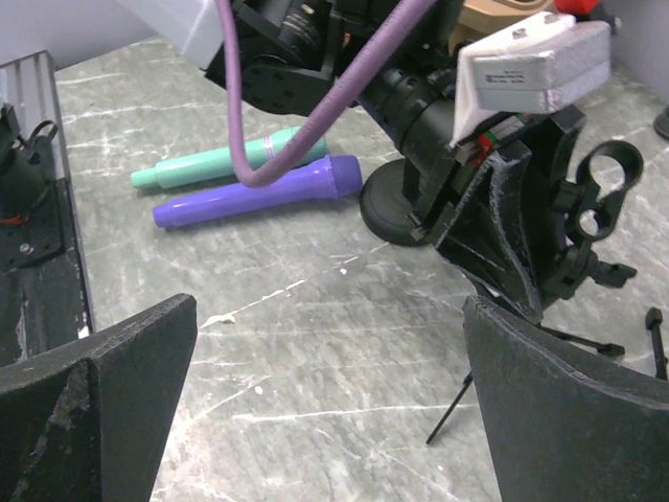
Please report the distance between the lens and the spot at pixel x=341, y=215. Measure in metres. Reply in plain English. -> In camera coordinates, the spot at pixel x=341, y=215 has a depth of 0.51 metres.
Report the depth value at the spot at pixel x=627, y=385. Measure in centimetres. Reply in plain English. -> In this image, the depth of the spot at pixel x=627, y=385 is roughly 7 centimetres.
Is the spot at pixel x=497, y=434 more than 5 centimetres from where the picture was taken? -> yes
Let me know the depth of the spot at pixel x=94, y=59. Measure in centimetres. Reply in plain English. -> The spot at pixel x=94, y=59 has a depth from the camera of 70 centimetres.
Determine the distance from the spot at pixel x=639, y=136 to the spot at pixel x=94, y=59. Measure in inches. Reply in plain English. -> Measured in 3D, the distance from the spot at pixel x=639, y=136 to the spot at pixel x=94, y=59 is 30 inches.
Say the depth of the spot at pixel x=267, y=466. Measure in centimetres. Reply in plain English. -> Relative to the camera, the spot at pixel x=267, y=466 sits at a depth of 39 centimetres.
